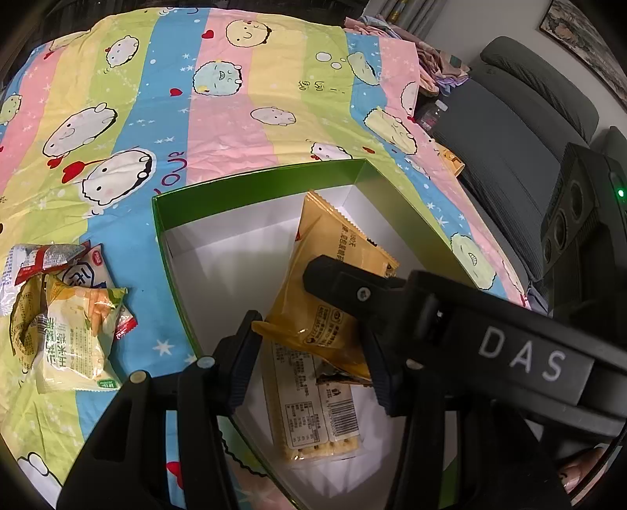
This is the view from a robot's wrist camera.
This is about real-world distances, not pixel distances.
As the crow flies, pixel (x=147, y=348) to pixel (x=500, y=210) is 0.78m.
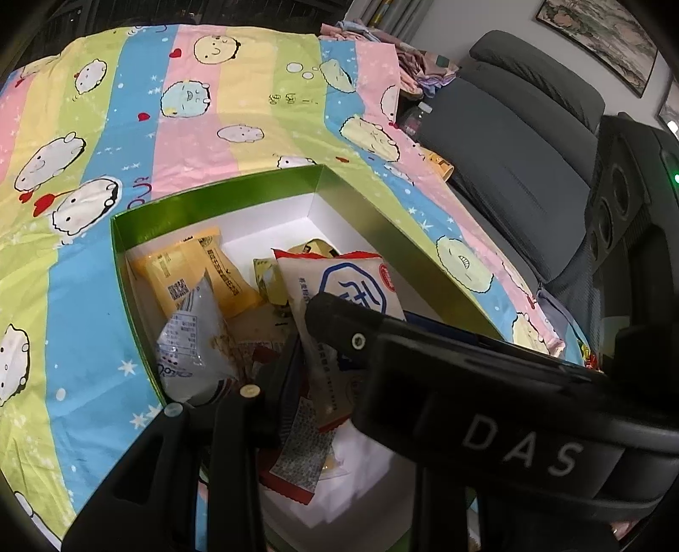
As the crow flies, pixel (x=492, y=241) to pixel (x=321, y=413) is 0.61m.
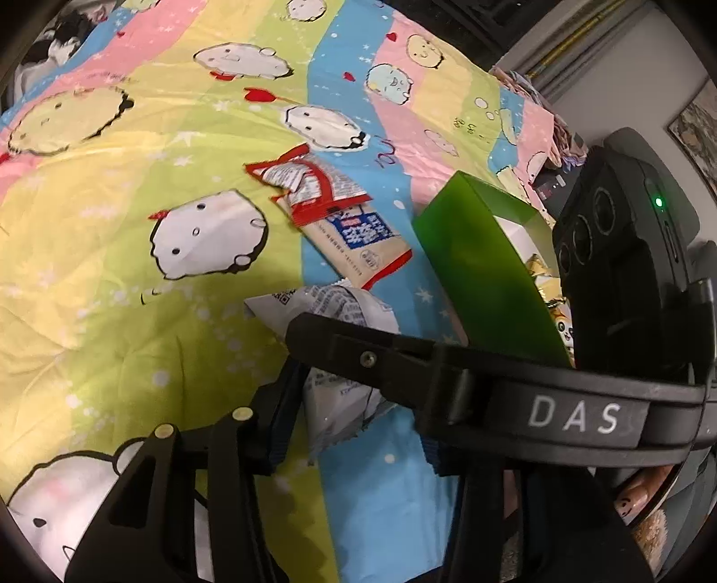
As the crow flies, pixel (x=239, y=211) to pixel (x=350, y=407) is 0.14m.
